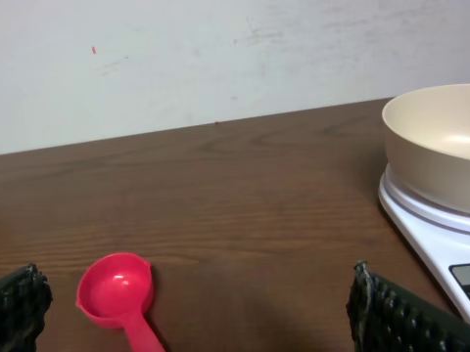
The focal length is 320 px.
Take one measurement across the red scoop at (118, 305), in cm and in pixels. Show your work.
Actual size ≈ 5.6 cm
Edges: (83, 311), (151, 300)
Size in the image = √((151 − 83)² + (311 − 300)²) = 69 px
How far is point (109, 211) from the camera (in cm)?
42.2
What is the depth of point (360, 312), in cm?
9.2
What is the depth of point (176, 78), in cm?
56.3
